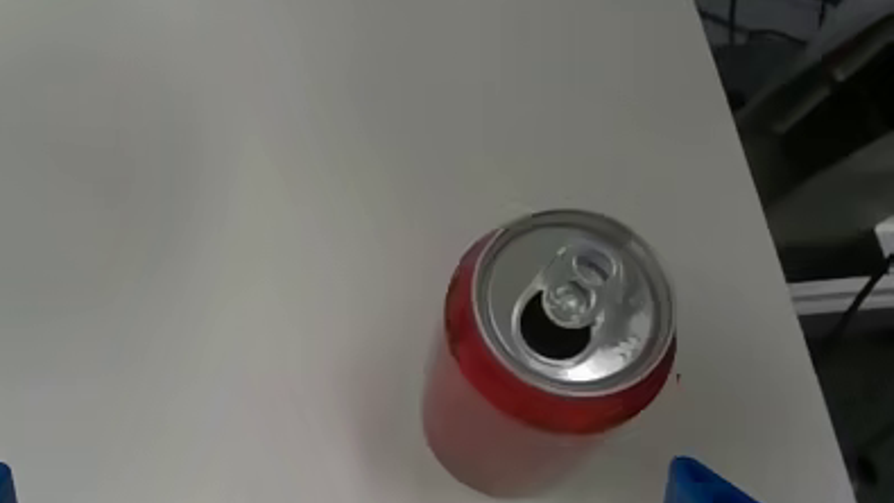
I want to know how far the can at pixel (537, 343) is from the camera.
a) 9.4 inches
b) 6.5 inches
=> a
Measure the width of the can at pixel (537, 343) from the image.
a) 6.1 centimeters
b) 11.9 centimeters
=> a
